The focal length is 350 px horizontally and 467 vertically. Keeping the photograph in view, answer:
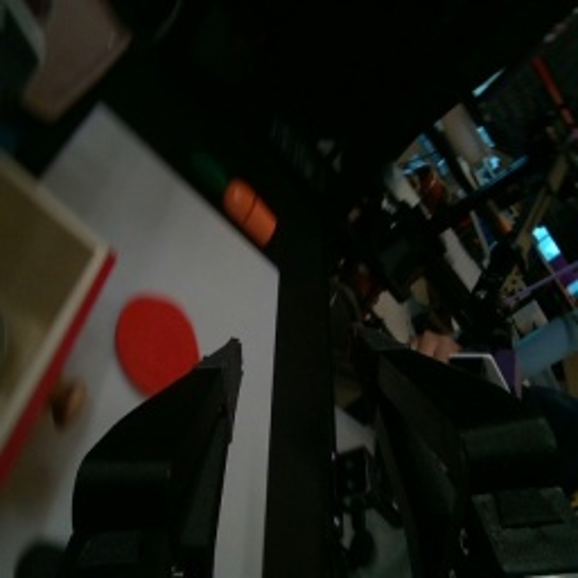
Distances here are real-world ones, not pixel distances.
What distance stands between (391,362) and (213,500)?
0.204ft

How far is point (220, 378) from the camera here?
11.0 centimetres

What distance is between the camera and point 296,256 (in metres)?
0.564

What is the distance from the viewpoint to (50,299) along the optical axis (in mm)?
224

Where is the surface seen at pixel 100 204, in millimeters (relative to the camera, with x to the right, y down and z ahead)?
(-181, -64, 332)

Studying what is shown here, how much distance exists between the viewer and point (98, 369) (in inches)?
10.42

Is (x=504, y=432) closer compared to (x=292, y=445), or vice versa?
(x=504, y=432)

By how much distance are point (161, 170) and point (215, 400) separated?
35.9 cm

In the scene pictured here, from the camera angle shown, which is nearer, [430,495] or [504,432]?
[504,432]

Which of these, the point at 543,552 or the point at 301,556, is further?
the point at 301,556

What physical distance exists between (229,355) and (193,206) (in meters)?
0.330

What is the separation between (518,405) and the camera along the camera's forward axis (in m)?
0.079

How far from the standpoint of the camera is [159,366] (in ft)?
0.960

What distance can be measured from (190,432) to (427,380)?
61mm

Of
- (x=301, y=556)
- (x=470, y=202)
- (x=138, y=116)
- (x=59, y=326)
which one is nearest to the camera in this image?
(x=59, y=326)

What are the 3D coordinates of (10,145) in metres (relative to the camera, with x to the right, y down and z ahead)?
(-0.236, -0.093, 0.293)

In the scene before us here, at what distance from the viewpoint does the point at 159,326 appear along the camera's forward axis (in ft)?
1.009

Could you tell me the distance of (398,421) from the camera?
0.388 feet

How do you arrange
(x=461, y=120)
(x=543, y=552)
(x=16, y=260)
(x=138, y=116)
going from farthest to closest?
1. (x=461, y=120)
2. (x=138, y=116)
3. (x=16, y=260)
4. (x=543, y=552)

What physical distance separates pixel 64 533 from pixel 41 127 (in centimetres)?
26.7

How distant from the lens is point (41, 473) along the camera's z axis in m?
0.216

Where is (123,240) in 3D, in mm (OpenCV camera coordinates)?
(-159, -38, 332)

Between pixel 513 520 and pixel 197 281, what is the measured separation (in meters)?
0.345
